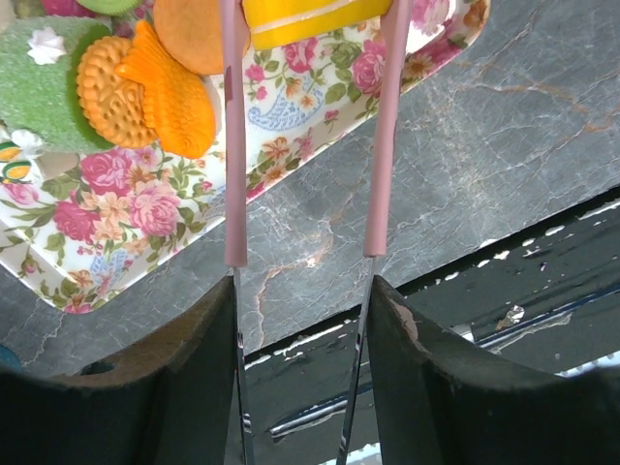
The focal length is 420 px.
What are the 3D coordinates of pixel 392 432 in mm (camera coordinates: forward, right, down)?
(99, 20, 48)

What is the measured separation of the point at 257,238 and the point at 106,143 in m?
0.099

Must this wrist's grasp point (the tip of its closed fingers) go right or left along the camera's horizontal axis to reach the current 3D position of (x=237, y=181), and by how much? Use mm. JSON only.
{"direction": "left", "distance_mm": 22}

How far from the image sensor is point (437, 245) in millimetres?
259

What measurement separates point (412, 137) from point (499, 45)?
0.061 metres

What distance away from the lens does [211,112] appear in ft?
0.679

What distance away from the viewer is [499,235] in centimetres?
25.7

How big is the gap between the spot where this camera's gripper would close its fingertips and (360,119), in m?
0.101

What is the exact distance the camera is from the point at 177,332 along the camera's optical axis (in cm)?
9.6

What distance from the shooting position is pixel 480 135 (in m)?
0.230

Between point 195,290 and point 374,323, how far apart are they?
0.176 m

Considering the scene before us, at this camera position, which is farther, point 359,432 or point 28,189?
point 359,432

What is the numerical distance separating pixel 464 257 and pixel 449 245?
0.57 inches

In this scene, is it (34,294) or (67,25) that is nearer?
(67,25)

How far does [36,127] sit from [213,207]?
9.3 centimetres

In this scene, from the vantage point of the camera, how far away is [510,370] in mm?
71

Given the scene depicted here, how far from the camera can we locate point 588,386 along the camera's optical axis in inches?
1.43

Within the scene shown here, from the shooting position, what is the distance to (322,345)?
29.0 centimetres

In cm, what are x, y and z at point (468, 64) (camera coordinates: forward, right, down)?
(21.5, 8.1, -8.6)

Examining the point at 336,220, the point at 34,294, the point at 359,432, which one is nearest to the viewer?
the point at 336,220

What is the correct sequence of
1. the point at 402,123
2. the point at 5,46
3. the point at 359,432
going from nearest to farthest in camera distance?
the point at 5,46 < the point at 402,123 < the point at 359,432

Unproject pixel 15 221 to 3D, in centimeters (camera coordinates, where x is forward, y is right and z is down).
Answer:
(24.6, -17.6, -0.7)

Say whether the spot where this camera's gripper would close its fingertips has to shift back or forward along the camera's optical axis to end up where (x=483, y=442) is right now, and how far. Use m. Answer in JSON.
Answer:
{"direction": "back", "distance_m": 0.094}

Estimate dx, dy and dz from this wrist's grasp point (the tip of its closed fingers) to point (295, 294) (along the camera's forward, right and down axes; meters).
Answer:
(0.124, -0.007, 0.022)

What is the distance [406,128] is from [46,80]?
170mm

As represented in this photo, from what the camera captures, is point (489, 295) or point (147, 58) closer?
point (147, 58)

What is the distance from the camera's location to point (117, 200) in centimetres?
24.1
